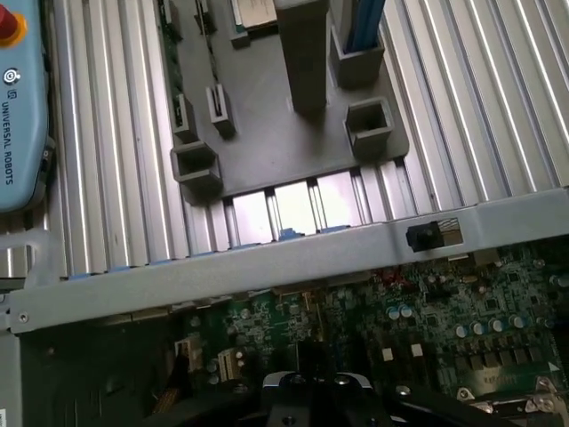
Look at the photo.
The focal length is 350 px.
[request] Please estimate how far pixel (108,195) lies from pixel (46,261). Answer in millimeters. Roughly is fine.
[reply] 173 millimetres.
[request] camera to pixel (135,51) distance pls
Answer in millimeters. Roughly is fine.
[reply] 364 millimetres.
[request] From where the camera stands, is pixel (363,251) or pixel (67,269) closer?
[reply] Pixel (363,251).
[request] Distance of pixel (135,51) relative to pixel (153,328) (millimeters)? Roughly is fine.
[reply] 286 millimetres.
